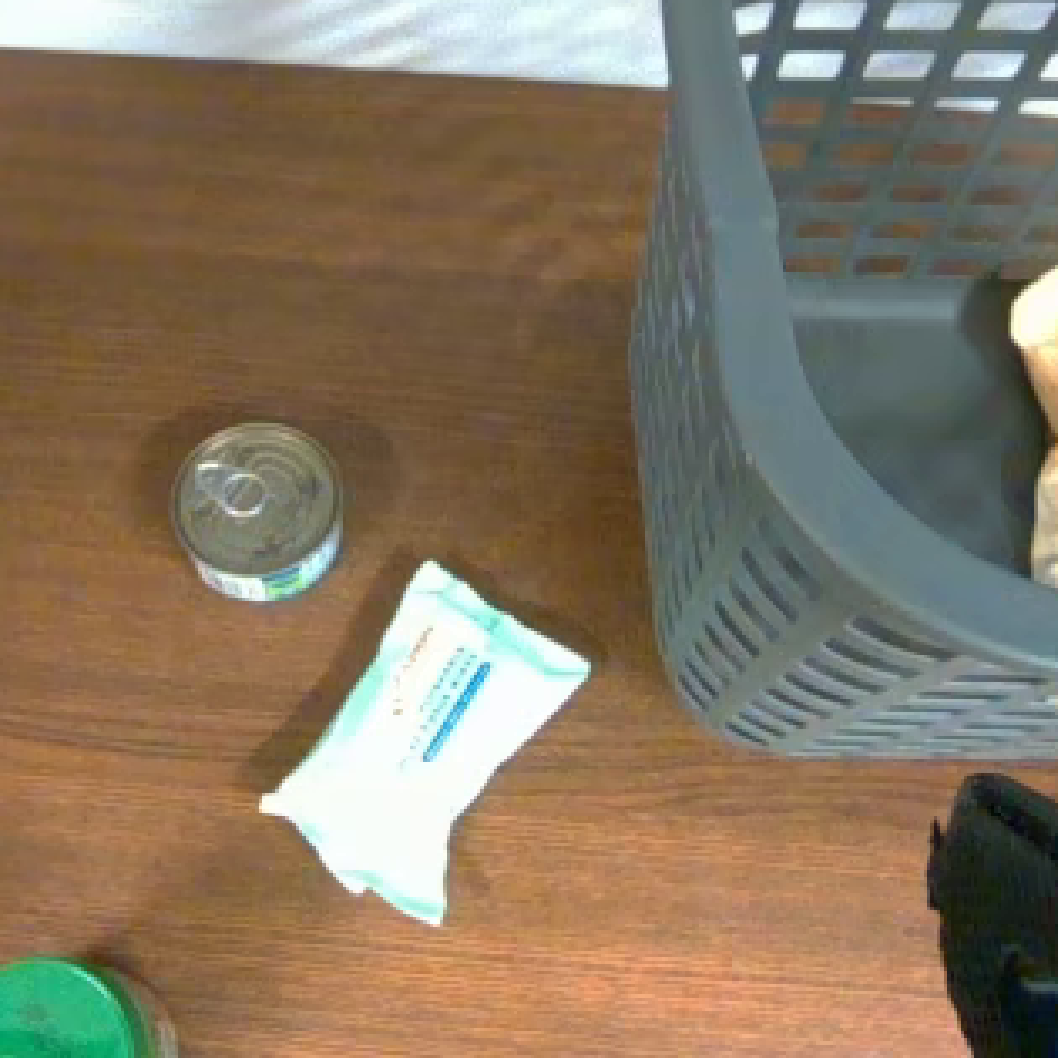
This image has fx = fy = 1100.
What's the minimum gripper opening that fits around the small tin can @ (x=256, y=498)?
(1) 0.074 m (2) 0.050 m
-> 1
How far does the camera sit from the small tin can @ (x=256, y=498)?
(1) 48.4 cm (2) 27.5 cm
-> 1
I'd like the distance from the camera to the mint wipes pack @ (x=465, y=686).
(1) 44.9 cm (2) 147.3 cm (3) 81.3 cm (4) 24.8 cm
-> 1
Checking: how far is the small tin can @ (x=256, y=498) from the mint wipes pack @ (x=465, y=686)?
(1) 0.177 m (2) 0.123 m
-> 2
